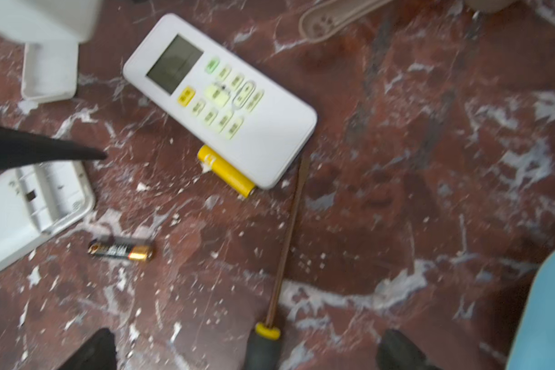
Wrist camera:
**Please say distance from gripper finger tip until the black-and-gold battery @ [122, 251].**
5.0 inches

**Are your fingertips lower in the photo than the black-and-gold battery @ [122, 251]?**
yes

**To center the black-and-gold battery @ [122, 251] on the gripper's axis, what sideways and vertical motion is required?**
left by 3.0 inches, down by 1.8 inches

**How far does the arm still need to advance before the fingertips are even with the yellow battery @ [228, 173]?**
4.5 inches

